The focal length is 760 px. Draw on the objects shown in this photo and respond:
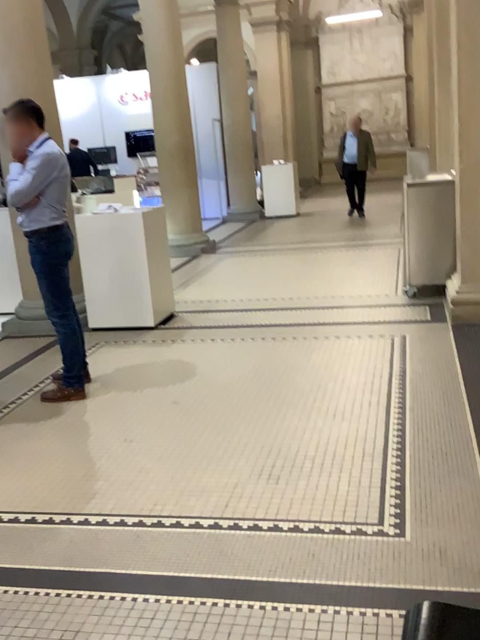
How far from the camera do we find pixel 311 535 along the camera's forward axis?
2.89m

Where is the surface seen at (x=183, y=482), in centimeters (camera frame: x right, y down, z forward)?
(-26, 73, 344)

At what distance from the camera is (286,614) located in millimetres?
2429

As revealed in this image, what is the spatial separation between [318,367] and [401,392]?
669 mm

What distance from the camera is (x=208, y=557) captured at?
9.16 feet

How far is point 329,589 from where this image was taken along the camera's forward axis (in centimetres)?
253

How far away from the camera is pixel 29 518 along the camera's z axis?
320 cm

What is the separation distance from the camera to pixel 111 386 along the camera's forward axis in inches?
194

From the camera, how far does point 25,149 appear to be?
4.47 meters

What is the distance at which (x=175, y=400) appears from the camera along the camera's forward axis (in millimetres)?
4544

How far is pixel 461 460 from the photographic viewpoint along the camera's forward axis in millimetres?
3425

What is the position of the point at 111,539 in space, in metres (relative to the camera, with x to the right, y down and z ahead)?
(-0.50, 0.85, 2.96)

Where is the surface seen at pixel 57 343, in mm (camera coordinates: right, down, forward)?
(-1141, 143, 4745)
